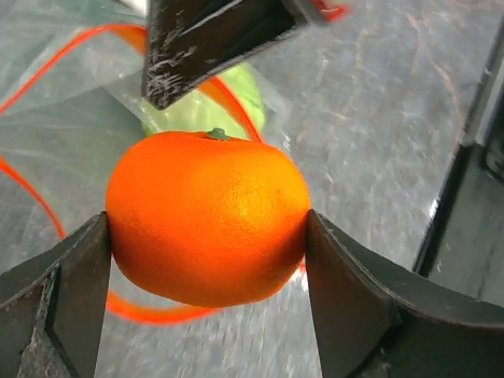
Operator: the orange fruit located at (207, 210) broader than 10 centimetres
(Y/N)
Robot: N
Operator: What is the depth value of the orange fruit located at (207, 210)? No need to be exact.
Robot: About 13 centimetres
